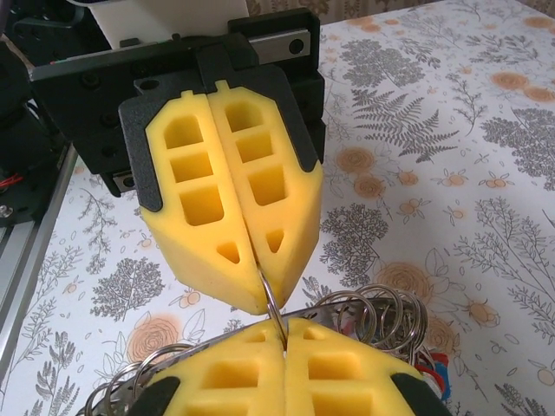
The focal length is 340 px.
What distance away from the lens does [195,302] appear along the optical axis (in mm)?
271

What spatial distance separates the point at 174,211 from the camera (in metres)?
0.09

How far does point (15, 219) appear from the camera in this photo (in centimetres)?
35.2

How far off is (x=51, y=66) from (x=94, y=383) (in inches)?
8.80

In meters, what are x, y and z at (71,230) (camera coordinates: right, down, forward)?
(-0.212, 0.023, 0.341)

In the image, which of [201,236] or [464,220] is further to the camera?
[464,220]

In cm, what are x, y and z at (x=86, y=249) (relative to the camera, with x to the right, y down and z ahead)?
(-18.6, 4.0, 32.2)

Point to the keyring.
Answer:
(270, 301)

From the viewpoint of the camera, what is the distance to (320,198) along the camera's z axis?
0.10 meters

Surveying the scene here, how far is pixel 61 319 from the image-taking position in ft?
0.91

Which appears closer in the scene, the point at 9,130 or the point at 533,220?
the point at 533,220

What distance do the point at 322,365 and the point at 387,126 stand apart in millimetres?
359

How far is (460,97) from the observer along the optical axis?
1.333ft

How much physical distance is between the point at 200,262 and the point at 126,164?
0.240 feet

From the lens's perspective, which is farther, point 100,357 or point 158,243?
point 100,357

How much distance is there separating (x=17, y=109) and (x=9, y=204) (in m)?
0.10

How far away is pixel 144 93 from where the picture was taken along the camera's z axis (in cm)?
10.6

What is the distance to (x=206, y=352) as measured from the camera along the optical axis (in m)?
0.07
